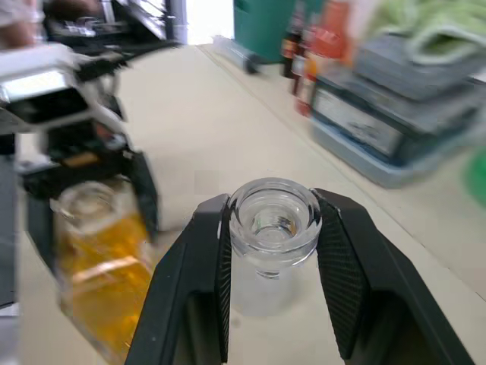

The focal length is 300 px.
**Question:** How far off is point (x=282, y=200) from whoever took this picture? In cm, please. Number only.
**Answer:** 9.6

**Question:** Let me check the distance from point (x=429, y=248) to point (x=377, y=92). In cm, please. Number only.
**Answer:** 21.2

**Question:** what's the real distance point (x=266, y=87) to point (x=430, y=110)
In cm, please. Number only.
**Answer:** 31.1

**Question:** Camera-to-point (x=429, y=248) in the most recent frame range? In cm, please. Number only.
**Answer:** 32.4

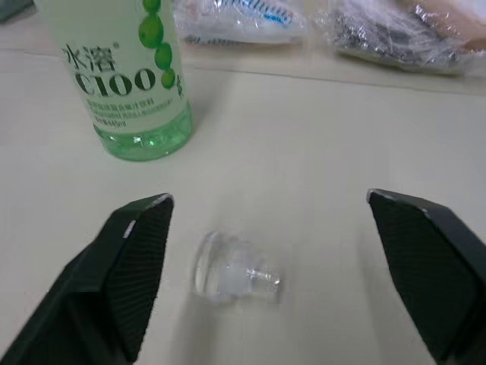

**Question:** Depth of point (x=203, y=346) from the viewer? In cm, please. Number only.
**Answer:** 11.2

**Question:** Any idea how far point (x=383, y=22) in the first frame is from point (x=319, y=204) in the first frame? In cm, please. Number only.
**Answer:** 47.0

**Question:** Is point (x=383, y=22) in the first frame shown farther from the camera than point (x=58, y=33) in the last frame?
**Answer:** yes

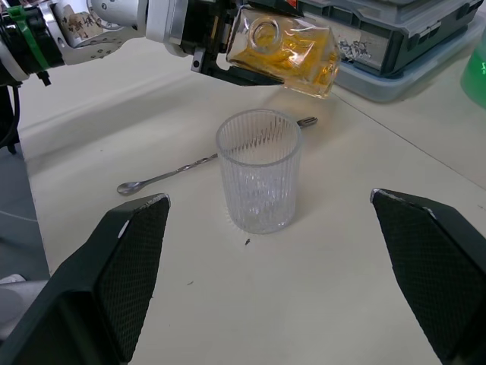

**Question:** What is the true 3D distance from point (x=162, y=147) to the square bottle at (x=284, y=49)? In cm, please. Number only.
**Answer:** 19.5

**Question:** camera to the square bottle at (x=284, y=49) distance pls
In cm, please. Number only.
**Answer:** 23.6

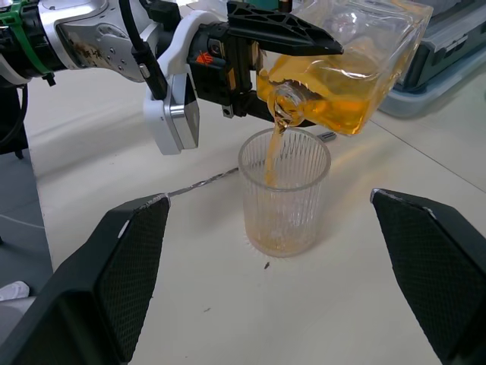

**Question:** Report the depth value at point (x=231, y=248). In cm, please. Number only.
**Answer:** 27.1

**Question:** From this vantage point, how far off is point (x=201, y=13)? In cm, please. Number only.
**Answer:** 20.5

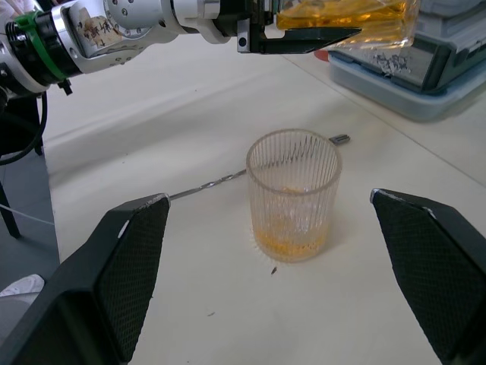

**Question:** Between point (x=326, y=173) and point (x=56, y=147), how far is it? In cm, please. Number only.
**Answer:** 34.5

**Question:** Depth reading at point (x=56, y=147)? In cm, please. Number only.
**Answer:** 38.1

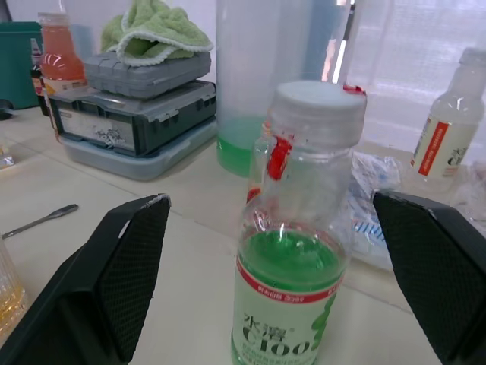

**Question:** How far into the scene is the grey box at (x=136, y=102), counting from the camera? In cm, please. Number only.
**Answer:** 42.4

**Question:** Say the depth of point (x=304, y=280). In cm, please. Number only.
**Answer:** 13.6

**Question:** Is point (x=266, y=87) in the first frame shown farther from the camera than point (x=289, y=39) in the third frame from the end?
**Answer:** yes

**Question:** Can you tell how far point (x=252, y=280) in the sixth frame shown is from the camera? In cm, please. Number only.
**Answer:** 14.9

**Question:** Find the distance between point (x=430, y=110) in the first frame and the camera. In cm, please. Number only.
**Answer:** 37.2

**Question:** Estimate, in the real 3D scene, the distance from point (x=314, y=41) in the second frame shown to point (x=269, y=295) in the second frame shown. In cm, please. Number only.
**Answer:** 23.0

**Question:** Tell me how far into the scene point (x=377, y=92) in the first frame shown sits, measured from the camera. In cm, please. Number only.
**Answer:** 40.5

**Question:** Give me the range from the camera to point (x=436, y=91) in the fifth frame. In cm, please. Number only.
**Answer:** 34.8

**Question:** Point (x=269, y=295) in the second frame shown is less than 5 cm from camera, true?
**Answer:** no

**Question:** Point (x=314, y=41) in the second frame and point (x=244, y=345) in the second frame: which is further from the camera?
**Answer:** point (x=314, y=41) in the second frame

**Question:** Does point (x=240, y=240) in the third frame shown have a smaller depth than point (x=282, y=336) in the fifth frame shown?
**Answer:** no

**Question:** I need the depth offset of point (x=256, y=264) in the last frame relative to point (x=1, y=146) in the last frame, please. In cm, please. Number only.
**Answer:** -26.7

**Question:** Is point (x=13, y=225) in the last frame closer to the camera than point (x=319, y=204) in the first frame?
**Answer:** no

